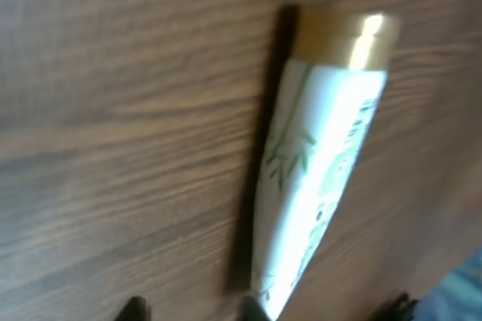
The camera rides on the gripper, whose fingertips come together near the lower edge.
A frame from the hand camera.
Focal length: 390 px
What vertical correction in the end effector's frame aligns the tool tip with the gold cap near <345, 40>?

Up 2.0 in.

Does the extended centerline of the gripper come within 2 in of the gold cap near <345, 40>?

No.

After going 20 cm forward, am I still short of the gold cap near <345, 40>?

No.

